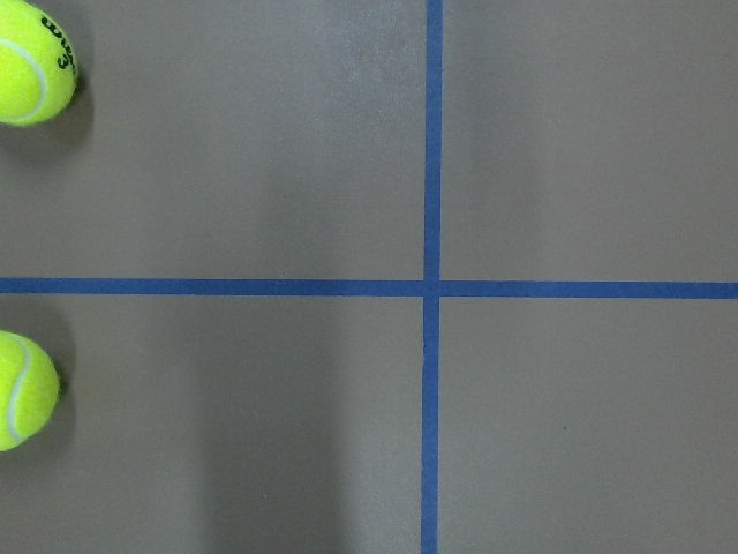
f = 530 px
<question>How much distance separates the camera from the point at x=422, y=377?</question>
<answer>Roughly 33 centimeters.</answer>
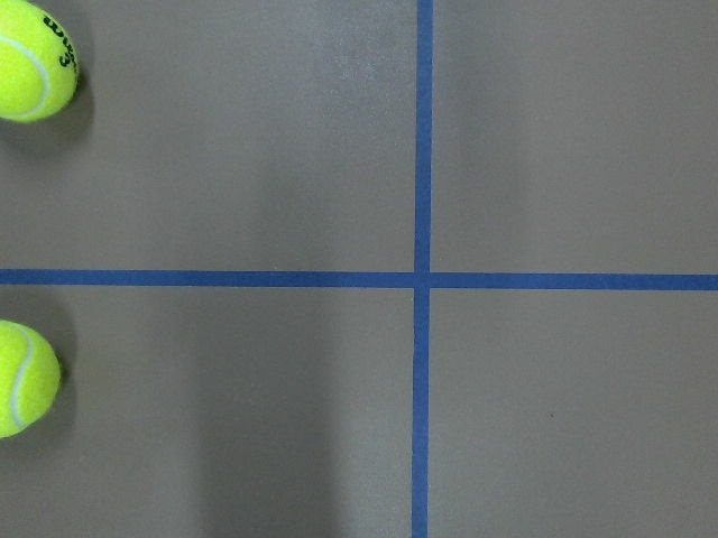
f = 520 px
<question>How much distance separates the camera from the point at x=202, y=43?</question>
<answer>Roughly 34 centimeters.</answer>
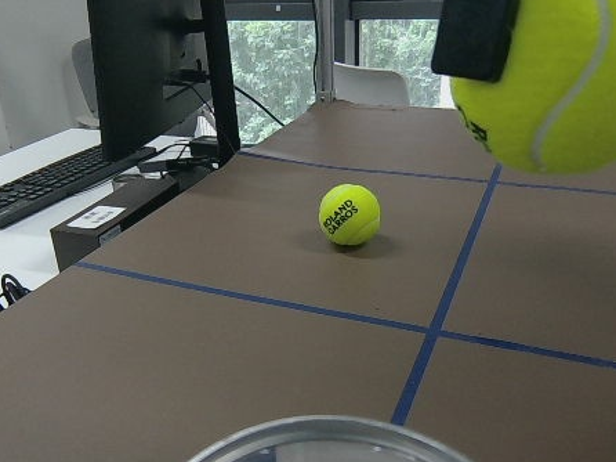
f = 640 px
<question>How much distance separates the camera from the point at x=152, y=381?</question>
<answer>Roughly 51 centimeters.</answer>
